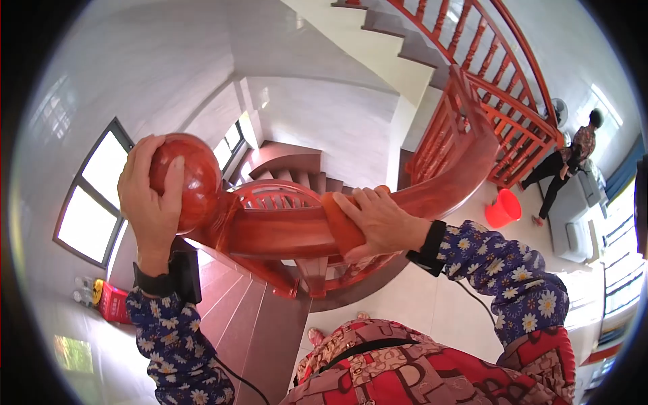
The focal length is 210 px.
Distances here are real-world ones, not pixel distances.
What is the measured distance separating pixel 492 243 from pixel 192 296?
41.1 cm

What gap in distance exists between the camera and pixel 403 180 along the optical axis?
1.578m

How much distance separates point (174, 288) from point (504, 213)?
2.035 meters

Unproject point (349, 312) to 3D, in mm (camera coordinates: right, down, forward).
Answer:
(91, 636, 1135)

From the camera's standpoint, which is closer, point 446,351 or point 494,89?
point 446,351

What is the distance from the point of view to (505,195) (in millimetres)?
1326

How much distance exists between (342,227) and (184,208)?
24.7cm

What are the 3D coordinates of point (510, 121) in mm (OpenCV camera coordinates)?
(1452, -707, 1138)

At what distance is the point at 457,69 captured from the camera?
933mm

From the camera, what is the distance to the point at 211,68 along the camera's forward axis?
189.9cm

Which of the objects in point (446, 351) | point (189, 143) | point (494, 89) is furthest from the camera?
point (494, 89)

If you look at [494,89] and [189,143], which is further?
[494,89]

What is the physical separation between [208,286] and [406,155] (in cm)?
215.6

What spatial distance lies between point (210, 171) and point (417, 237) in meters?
0.300

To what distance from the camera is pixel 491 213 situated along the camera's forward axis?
4.701 feet

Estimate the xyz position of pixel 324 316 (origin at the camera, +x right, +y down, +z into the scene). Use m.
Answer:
(-0.065, 0.659, 1.129)

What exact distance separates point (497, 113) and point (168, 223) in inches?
76.16

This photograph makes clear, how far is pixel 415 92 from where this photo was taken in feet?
4.190

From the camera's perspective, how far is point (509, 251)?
0.684ft

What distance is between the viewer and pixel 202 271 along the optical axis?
5.740 feet

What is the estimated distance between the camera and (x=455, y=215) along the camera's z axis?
1.480 m

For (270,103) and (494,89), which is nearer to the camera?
(494,89)

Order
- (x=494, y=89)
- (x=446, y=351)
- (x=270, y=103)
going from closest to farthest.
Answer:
1. (x=446, y=351)
2. (x=494, y=89)
3. (x=270, y=103)
